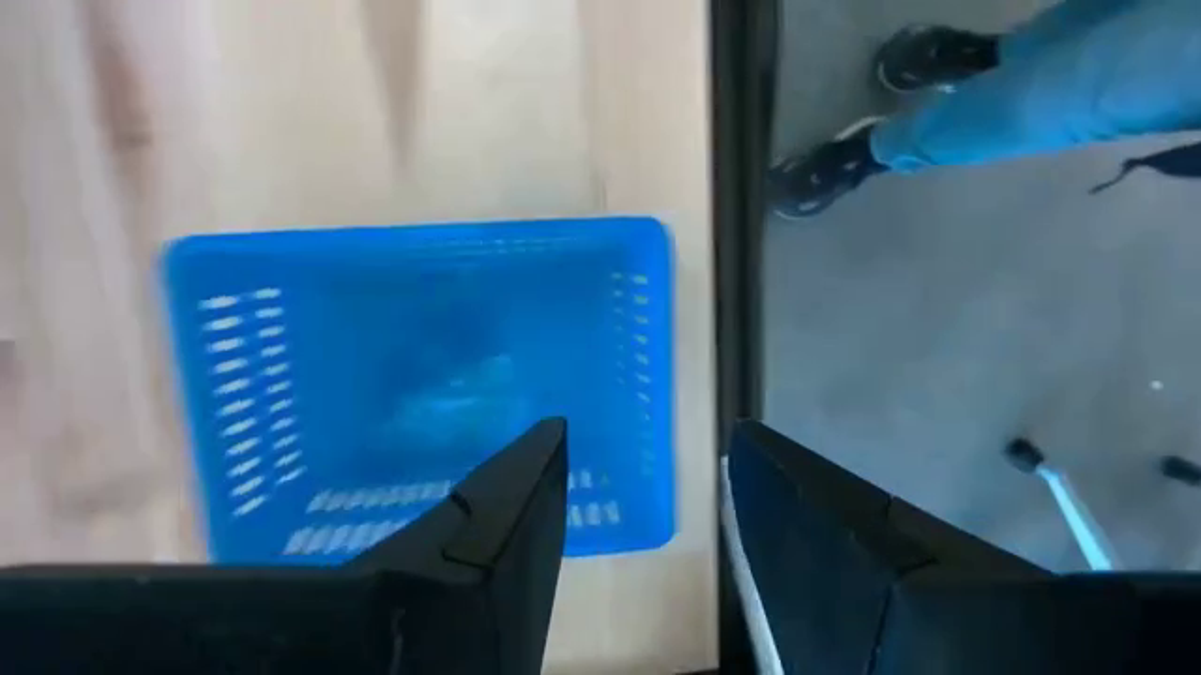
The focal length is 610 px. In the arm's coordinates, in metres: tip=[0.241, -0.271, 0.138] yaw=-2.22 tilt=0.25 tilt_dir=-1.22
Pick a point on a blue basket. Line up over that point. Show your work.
Blue basket: at (423, 383)
Going straight down, the gripper lands at: (581, 340)
Error right in the picture: about -0.067 m
Error up in the picture: about -0.017 m
Picture right, in the arm's axes = (cos(yaw), sin(yaw)) = (cos(-2.22), sin(-2.22)) = (-0.605, -0.797)
Picture up, in the arm's axes = (-sin(yaw), cos(yaw)) = (0.797, -0.605)
Move = error right * picture right + error up * picture up = -0.067 * (-0.605, -0.797) + (-0.017) * (0.797, -0.605) = (0.027, 0.064) m
Goal = tip + move = (0.241, -0.271) + (0.027, 0.064) = (0.268, -0.207) m
Distance to move = sqrt(0.027^2 + 0.064^2) = 0.069 m
Lined up before moving (within 0.02 m)? 0.069 >= 0.02, so no
